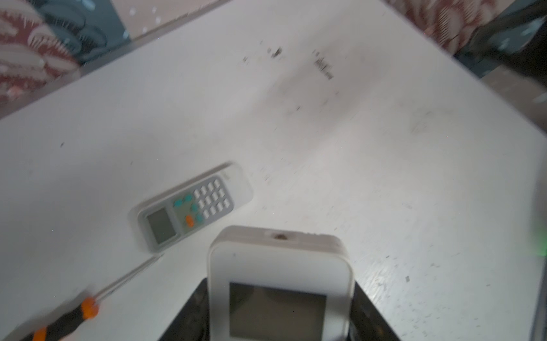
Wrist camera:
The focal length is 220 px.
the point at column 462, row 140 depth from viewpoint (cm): 41.2
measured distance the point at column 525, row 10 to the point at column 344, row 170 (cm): 23.0
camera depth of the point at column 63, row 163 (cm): 27.3
